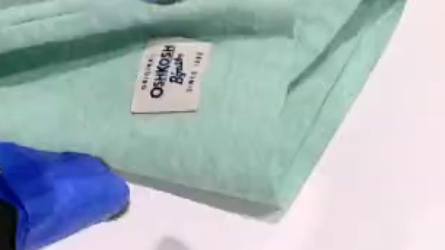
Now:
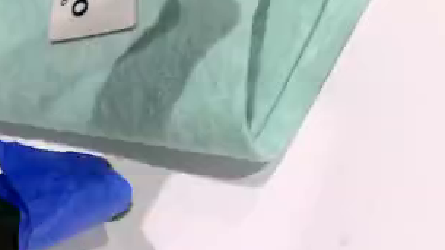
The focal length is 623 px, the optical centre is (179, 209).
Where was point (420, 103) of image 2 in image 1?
[382, 139]
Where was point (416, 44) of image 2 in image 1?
[380, 97]
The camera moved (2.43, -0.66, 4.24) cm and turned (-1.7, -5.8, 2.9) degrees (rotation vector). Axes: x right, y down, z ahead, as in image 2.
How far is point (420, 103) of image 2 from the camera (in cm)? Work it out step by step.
In image 1: (382, 139)
Lens distortion: too large to triangulate
Estimated depth ≈ 12.0 cm
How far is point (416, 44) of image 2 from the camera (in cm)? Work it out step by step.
In image 1: (380, 97)
Lens distortion: too large to triangulate
Estimated depth ≈ 12.3 cm
